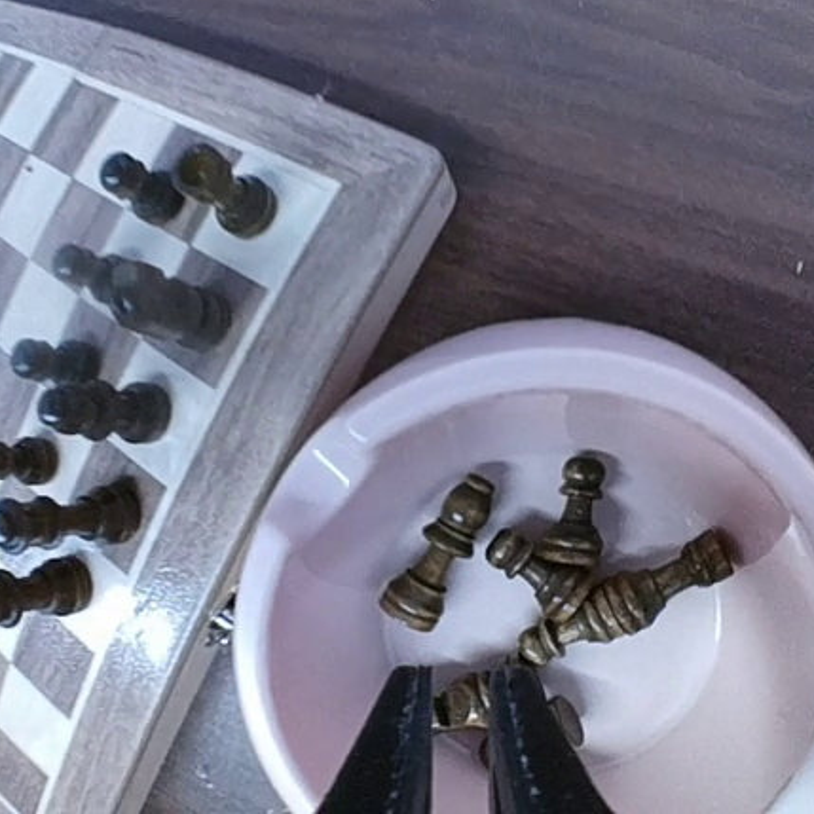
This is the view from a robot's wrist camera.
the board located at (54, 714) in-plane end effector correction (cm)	left by 13.0, down by 8.4
